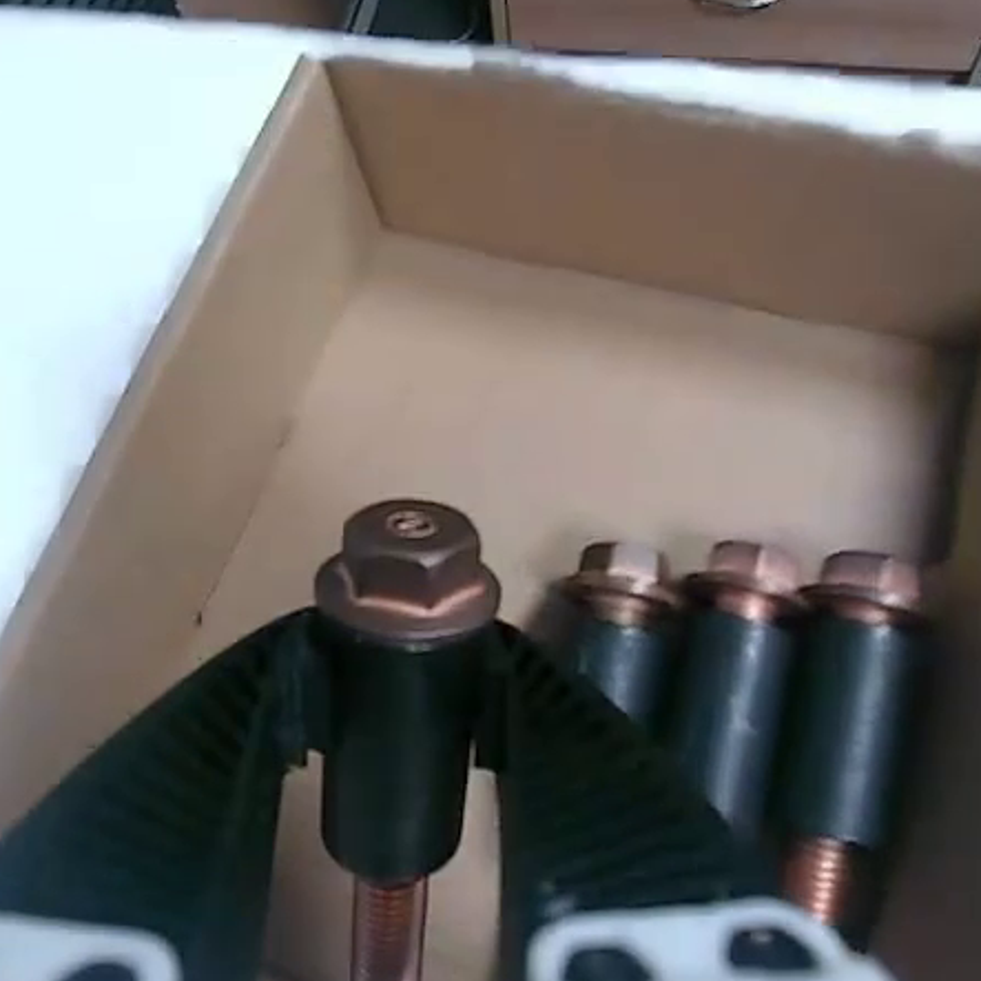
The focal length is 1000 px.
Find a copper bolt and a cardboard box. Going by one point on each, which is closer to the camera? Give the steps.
Copper bolt: pixel (386, 915), depth ~ 14.1 cm
Cardboard box: pixel (550, 306), depth ~ 22.9 cm
Compare the depths: 14.1 < 22.9
Closer to the camera: copper bolt
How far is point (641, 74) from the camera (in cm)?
18.1
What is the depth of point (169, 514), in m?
0.19
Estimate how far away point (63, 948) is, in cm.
7.7
